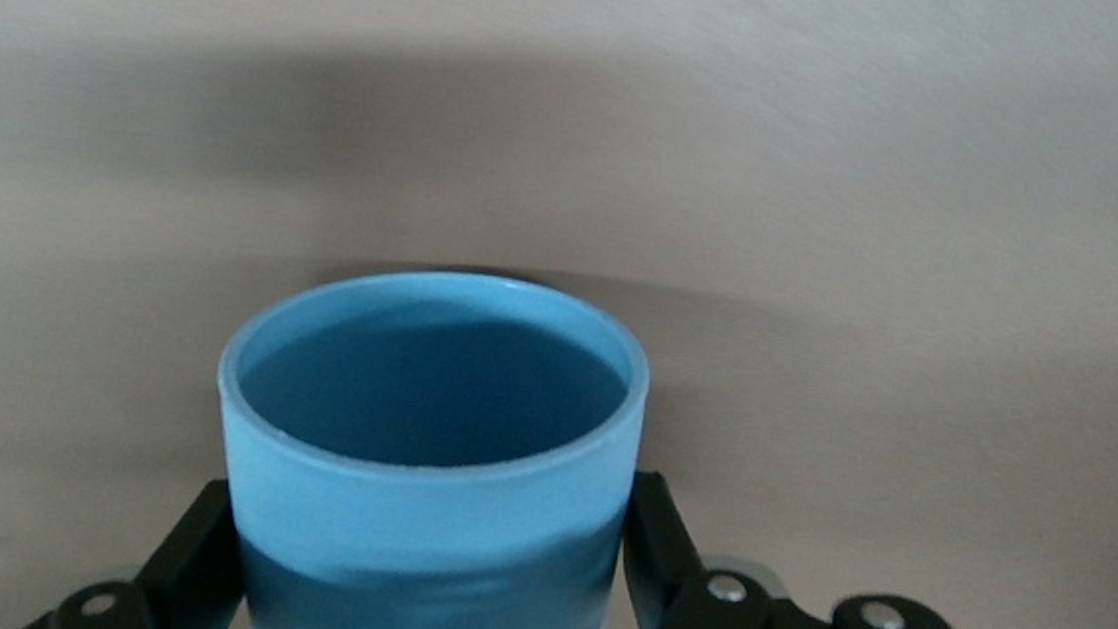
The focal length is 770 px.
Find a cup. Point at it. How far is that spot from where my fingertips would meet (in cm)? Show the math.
Where the fingertips would meet: at (436, 502), depth ≈ 16.4 cm
Cup: at (431, 429), depth ≈ 17.9 cm
Ahead = object depth − fingertip depth = 17.9 − 16.4 = 1.5 cm
Right of the fingertips ≈ -0.2 cm
Down from the fingertips ≈ -1.2 cm
Total distance = √(ahead² + right² + down²) = √(1.5² + (-0.2)² + (-1.2)²) = 1.9 cm
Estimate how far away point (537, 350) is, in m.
0.168
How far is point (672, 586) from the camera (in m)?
0.117
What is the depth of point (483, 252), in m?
0.190
